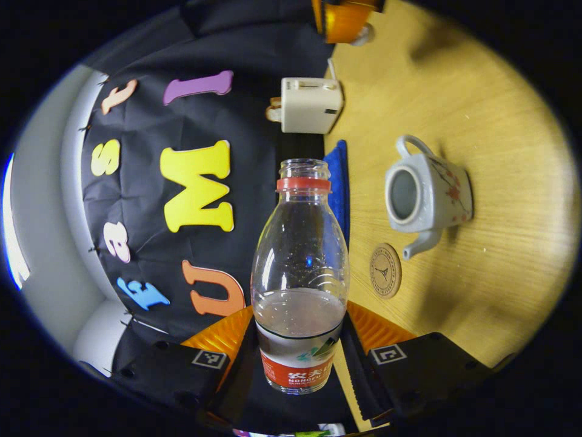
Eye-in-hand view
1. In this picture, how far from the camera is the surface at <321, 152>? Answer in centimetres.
58 cm
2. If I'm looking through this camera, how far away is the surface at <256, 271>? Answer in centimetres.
10 cm
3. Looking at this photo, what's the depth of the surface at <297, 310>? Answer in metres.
0.08 m
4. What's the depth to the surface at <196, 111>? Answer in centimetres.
51 cm
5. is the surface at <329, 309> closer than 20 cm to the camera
Yes
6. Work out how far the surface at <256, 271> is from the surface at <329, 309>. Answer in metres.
0.04 m
